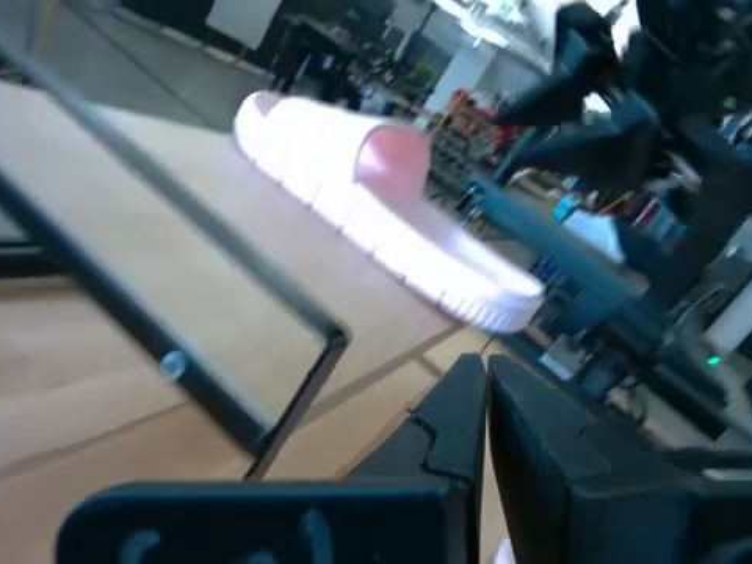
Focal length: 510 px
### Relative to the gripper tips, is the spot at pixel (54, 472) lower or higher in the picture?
lower

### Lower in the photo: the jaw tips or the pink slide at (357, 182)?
the jaw tips

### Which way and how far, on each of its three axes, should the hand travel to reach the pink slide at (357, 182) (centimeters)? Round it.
left by 5 / up by 2 / forward by 15

